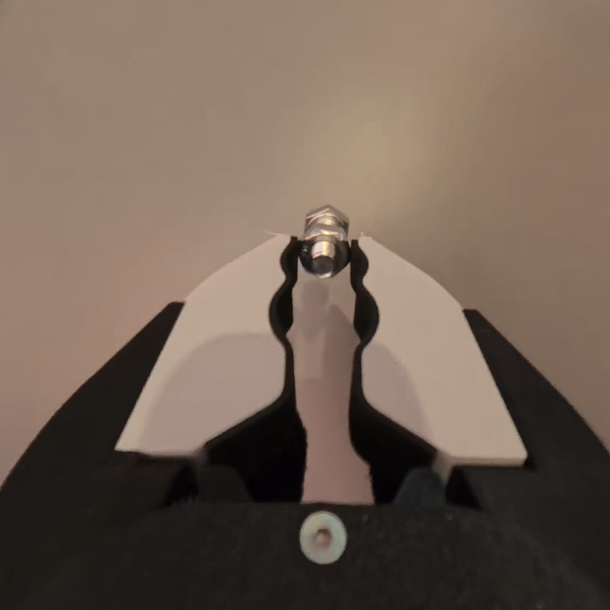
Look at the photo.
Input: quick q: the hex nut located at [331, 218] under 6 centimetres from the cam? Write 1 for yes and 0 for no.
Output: 0
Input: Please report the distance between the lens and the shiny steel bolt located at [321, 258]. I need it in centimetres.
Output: approximately 12.4 centimetres
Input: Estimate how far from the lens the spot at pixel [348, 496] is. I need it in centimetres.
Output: approximately 26.2 centimetres
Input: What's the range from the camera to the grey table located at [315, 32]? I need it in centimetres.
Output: approximately 23.8 centimetres
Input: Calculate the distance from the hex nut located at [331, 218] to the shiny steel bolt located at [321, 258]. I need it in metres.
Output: approximately 0.022 metres
